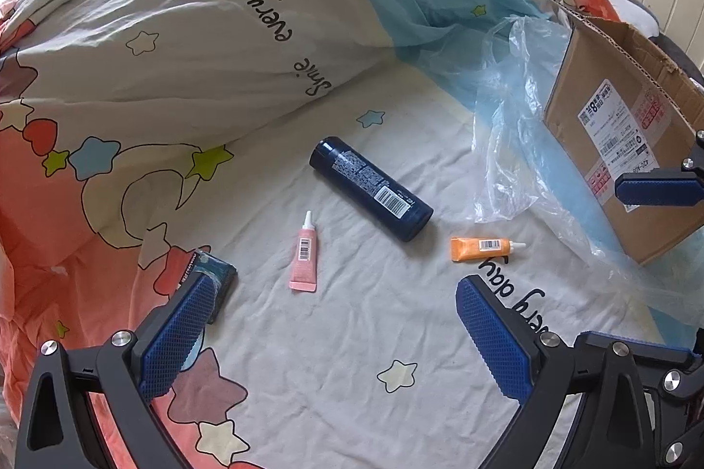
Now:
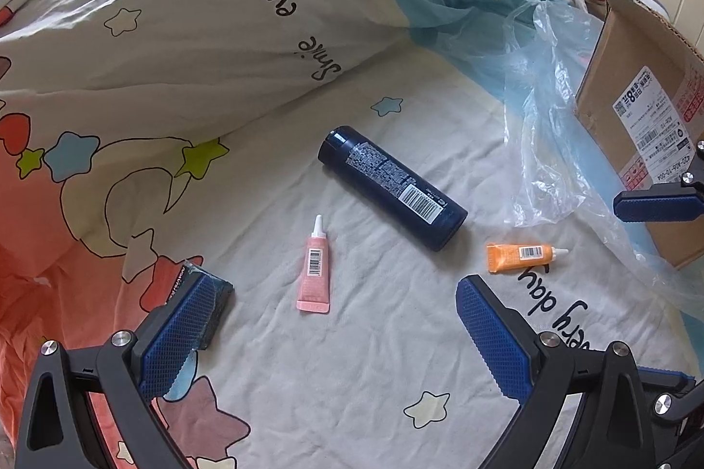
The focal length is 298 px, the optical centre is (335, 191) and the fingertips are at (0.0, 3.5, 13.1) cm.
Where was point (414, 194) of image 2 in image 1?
[386, 194]
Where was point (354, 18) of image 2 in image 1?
[343, 41]
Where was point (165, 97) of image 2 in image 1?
[179, 110]
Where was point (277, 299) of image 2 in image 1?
[273, 280]
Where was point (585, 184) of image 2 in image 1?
[543, 186]
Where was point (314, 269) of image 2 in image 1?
[304, 255]
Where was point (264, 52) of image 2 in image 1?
[264, 72]
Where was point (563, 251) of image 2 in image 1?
[521, 245]
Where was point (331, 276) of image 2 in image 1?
[318, 261]
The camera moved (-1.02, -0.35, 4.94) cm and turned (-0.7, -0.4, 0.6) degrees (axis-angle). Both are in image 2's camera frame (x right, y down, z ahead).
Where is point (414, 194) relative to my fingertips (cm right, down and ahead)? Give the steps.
In image 1: (386, 194)
Lens distortion: small
With the camera's turn undone = (386, 194) rotated by (0.7, 0.4, -0.6) degrees = (388, 190)
Shift in x = 388 - 414 = -26 px
Pixels from centre = 388 - 335 = 53 px
Depth = (focal length × move right - pixels from centre × move ahead) / shift = (298 × (-1.02) - 53 × 4.94) / (-26) = (-303.96 - 261.82) / (-26) = -565.78 / (-26) = 21.8 cm
Right of the camera = (x - centre x) × depth / focal length = (414 - 335) × 21.8 / 298 = 5.8 cm
Down from the camera = (y - centre y) × depth / focal length = (194 - 191) × 21.8 / 298 = 0.2 cm
From the fingertips = (right, down, depth) - fingertips = (5.8, 0.2, 21.8) - (0.0, 3.5, 13.1) = (5.8, -3.3, 8.7) cm
Is that point where the fingertips would close? no
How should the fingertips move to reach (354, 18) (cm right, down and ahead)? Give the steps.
In image 1: (343, 41)
Lens distortion: too large to triangulate
Depth ≈ 27.6 cm
Right of the camera ≈ 2.1 cm
Down from the camera ≈ -18.3 cm
From the fingertips = (right, down, depth) - fingertips = (2.1, -18.3, 27.6) - (0.0, 3.5, 13.1) = (2.1, -21.8, 14.5) cm
Is that point where the fingertips would close? no
